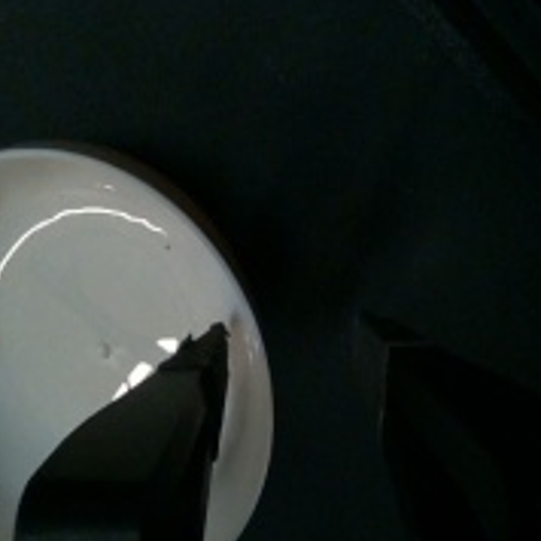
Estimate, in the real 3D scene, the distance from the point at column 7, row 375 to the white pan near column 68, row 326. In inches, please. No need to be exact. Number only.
1
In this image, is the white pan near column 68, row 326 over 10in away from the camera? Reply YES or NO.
NO
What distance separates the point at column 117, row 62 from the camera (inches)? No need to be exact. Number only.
5
